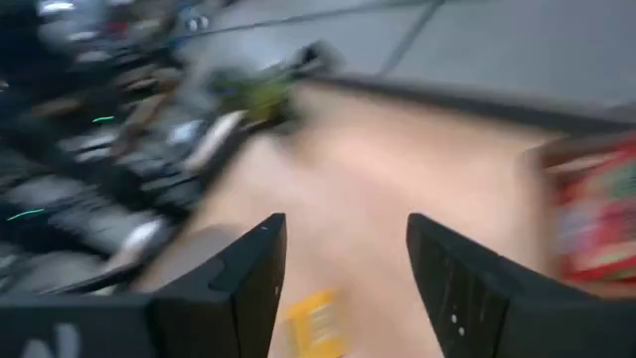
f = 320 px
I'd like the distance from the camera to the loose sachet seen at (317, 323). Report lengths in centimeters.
30.8
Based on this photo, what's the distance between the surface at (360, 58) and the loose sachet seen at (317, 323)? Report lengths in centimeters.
213.0
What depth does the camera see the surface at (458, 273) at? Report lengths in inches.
2.9
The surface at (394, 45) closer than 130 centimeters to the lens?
no
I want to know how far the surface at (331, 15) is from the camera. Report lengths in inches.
114.7
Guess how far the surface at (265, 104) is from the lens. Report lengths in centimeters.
50.3
